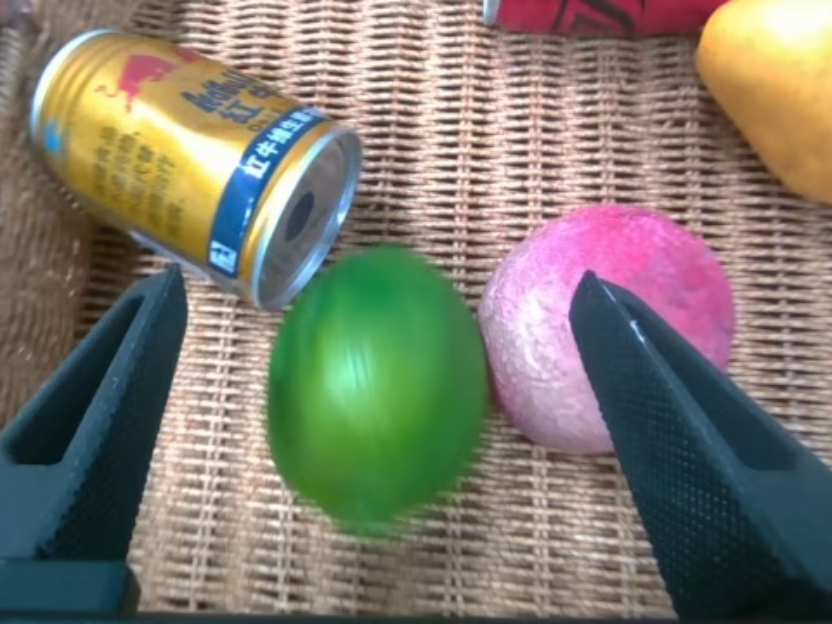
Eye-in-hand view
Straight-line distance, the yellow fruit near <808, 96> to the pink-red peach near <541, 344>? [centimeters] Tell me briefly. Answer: It comes to 11.9 centimetres.
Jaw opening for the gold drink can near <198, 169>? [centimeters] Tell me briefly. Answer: That'd be about 6.3 centimetres.
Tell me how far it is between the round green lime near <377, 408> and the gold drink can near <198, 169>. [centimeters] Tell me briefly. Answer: Around 8.5 centimetres.
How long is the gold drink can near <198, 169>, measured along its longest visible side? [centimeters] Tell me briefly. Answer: Around 10.9 centimetres long.
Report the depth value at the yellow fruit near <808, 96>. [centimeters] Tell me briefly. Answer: 16.9 centimetres from the camera.
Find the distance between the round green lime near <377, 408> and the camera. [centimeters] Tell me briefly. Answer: It's 13.6 centimetres away.
